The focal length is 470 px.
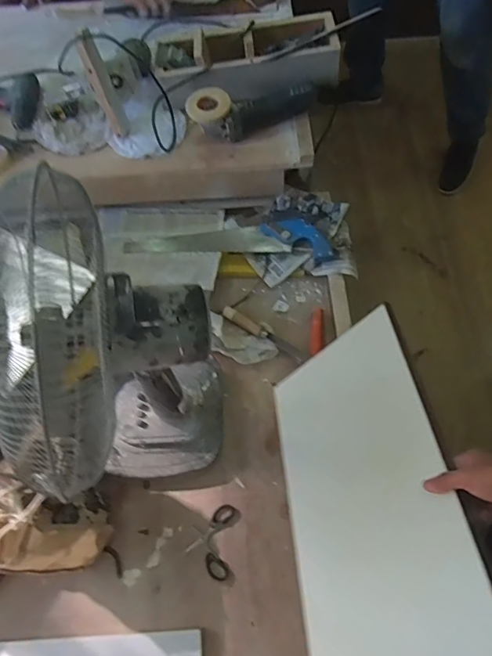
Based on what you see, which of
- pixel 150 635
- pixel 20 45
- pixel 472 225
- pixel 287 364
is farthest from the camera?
pixel 472 225

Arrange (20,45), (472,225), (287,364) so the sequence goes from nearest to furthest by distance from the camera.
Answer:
(287,364) < (20,45) < (472,225)

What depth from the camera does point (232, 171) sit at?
109.4cm

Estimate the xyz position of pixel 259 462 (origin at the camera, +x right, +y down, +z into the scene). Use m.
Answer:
(0.028, 0.274, 0.967)

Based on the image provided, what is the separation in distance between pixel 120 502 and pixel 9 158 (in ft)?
2.720

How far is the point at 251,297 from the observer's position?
1126mm

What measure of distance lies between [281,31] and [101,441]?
3.413 ft

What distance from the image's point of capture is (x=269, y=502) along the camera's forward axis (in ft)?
3.060

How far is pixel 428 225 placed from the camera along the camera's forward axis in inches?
65.07

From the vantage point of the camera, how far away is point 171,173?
1.094m

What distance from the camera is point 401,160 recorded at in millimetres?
1830

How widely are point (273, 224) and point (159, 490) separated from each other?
2.188 feet

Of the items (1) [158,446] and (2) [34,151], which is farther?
(2) [34,151]

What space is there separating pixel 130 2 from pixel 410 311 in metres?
1.183

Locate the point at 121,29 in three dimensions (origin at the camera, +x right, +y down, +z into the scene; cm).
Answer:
(-35.2, -84.2, 133.4)

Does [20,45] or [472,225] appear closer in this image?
[20,45]

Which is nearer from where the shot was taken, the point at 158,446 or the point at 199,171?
the point at 158,446

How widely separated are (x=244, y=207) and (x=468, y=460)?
0.840 meters

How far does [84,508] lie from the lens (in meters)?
0.856

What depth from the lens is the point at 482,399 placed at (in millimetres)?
1382

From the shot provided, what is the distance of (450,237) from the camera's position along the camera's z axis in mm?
1630

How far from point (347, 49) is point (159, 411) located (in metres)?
1.611

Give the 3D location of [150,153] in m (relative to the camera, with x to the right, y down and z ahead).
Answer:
(-0.225, -0.411, 1.110)
